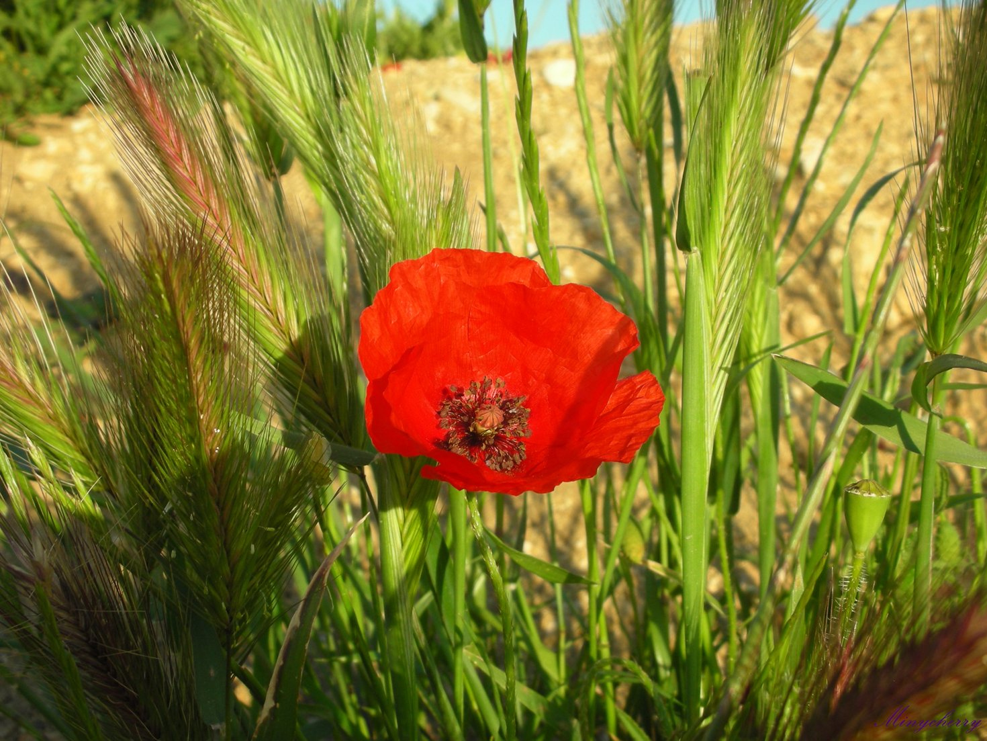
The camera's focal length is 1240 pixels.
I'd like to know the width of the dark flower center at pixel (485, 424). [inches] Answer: 0.7
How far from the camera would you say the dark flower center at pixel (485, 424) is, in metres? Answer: 0.286
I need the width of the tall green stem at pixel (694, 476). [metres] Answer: 0.005
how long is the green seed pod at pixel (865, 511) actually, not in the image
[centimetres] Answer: 1.4
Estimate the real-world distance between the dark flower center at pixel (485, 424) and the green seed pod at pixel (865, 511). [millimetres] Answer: 89
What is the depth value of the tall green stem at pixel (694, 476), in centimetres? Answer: 24.7
